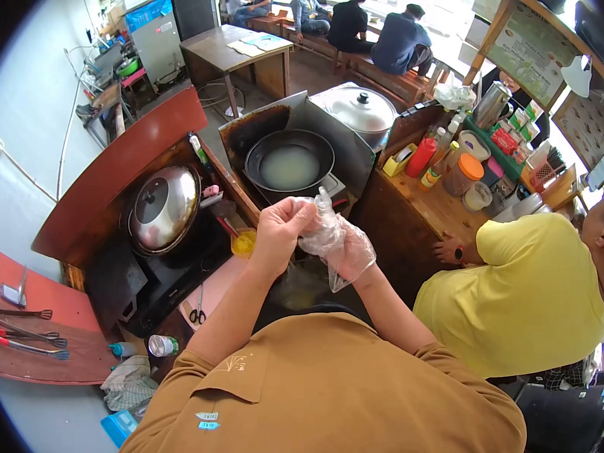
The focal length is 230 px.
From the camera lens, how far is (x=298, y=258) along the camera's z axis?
1.179 metres

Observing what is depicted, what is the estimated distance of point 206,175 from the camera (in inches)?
31.87

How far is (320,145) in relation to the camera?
2.751 feet

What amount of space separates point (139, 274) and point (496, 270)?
1047 mm

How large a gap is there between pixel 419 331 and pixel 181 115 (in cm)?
93.1

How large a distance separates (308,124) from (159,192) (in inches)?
24.52

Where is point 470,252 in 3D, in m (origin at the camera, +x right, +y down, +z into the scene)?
(0.594, 0.089, 0.660)

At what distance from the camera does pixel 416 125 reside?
0.822 meters

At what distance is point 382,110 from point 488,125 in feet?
1.824

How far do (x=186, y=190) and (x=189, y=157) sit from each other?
0.175m

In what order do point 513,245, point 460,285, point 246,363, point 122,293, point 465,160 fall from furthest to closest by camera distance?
point 465,160 > point 122,293 > point 460,285 > point 513,245 > point 246,363

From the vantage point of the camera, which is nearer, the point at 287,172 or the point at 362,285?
the point at 362,285

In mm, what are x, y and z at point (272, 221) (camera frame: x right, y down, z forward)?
(-43, -8, 343)

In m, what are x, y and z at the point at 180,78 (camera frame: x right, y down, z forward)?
(-1.761, -2.106, 2.475)

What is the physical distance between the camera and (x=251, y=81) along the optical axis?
2331 mm

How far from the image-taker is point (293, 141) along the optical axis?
0.850m

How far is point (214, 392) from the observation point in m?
0.197

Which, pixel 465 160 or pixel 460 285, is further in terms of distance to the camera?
pixel 465 160

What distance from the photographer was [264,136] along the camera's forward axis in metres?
0.871

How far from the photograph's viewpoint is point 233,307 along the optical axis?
0.330 metres

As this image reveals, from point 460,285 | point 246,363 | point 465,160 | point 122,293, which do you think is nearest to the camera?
point 246,363

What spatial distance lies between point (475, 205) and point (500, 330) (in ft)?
2.082
